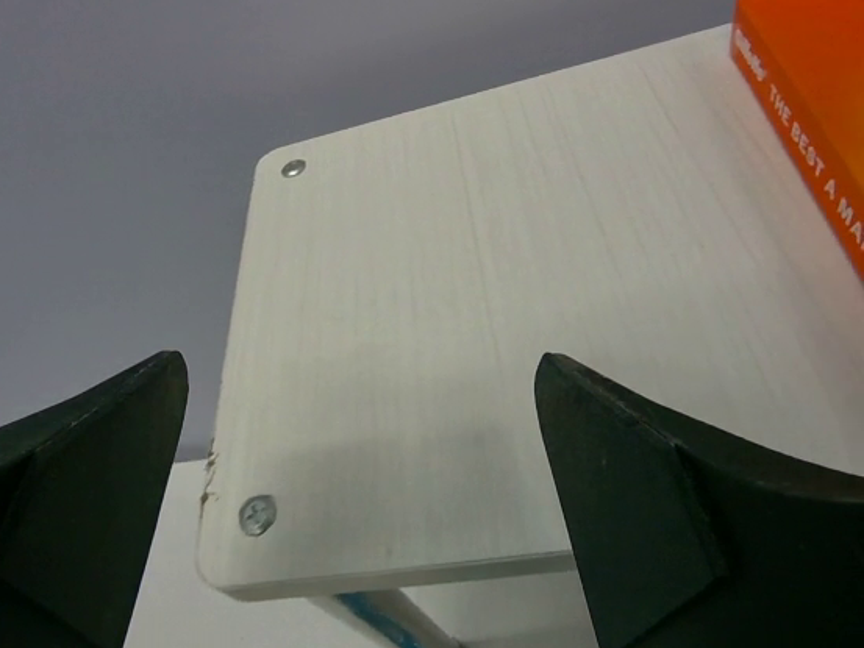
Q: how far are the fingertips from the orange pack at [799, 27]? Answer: I'd put it at 19.1cm.
